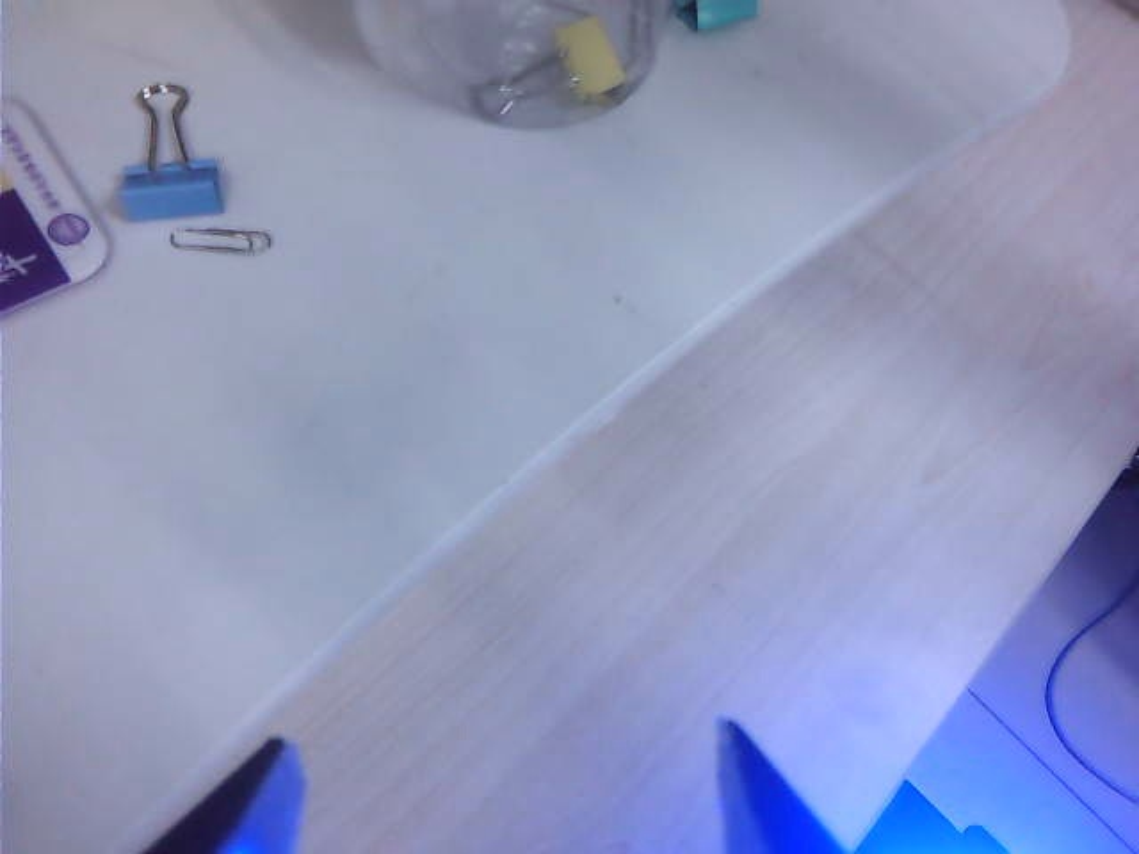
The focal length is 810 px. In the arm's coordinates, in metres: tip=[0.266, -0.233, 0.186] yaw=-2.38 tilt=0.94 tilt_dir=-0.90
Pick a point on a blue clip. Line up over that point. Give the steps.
Blue clip: at (173, 180)
Where the gripper would land: (480, 782)
Offset right in the picture ≈ -0.101 m
Offset up in the picture ≈ 0.156 m
Picture right, in the arm's axes = (cos(yaw), sin(yaw)) = (cos(-2.38), sin(-2.38)) = (-0.724, -0.690)
Picture up, in the arm's axes = (-sin(yaw), cos(yaw)) = (0.690, -0.724)
Move = offset right · picture right + offset up · picture up = -0.101 · (-0.724, -0.690) + 0.156 · (0.690, -0.724) = (0.181, -0.043) m
Target = tip + move = (0.266, -0.233) + (0.181, -0.043) = (0.447, -0.276) m
Length of the move = √(0.181² + (-0.043)²) = 0.186 m
Lined up to begin with (within 0.02 m)? 0.186 ≥ 0.02, so no
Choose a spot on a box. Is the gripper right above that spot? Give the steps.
Box: at (508, 56)
Where the gripper would land: (480, 782)
Offset right in the picture ≈ -0.009 m (as if seen from straight overhead; perspective puts the point's pixel right of the landing spot)
Offset up in the picture ≈ 0.228 m
Picture right, in the arm's axes = (cos(yaw), sin(yaw)) = (cos(-2.38), sin(-2.38)) = (-0.724, -0.690)
Picture up, in the arm's axes = (-sin(yaw), cos(yaw)) = (0.690, -0.724)
Move = offset right · picture right + offset up · picture up = -0.009 · (-0.724, -0.690) + 0.228 · (0.690, -0.724) = (0.164, -0.159) m
Target = tip + move = (0.266, -0.233) + (0.164, -0.159) = (0.430, -0.392) m
Length of the move = √(0.164² + (-0.159)²) = 0.228 m
Lined up (within 0.02 m)? 0.228 ≥ 0.02, so no
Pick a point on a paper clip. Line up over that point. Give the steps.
Paper clip: at (223, 237)
Where the gripper would land: (480, 782)
Offset right in the picture ≈ -0.087 m
Offset up in the picture ≈ 0.144 m
Picture right, in the arm's axes = (cos(yaw), sin(yaw)) = (cos(-2.38), sin(-2.38)) = (-0.724, -0.690)
Picture up, in the arm's axes = (-sin(yaw), cos(yaw)) = (0.690, -0.724)
Move = offset right · picture right + offset up · picture up = -0.087 · (-0.724, -0.690) + 0.144 · (0.690, -0.724) = (0.162, -0.044) m
Target = tip + move = (0.266, -0.233) + (0.162, -0.044) = (0.428, -0.277) m
Length of the move = √(0.162² + (-0.044)²) = 0.168 m
Lined up to begin with (within 0.02 m)? 0.168 ≥ 0.02, so no
